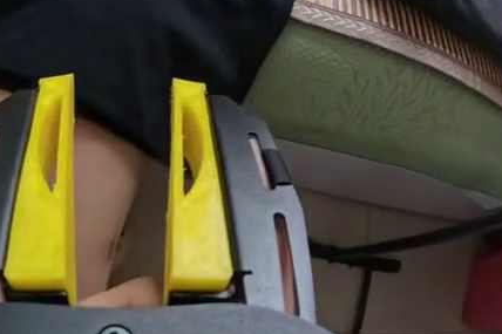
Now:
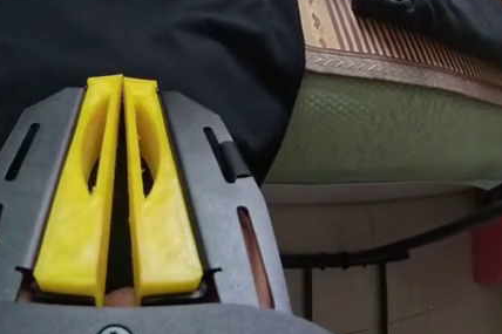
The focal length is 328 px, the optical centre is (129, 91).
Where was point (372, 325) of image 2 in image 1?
[345, 329]
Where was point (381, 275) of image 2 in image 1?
[365, 282]
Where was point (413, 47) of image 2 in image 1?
[414, 24]
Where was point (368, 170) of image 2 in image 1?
[349, 135]
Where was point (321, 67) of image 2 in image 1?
[309, 18]
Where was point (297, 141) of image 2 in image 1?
[276, 84]
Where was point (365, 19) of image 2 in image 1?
out of view
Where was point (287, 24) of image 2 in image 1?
out of view
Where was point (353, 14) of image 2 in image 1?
out of view
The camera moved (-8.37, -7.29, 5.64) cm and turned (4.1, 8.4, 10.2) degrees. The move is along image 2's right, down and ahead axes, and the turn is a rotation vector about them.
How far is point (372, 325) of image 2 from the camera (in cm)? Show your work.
Match in image 1: (345, 329)
Lens distortion: too large to triangulate
Depth ≈ 65.8 cm
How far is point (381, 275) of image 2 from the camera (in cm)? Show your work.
Match in image 1: (365, 282)
Lens distortion: too large to triangulate
Depth ≈ 74.0 cm
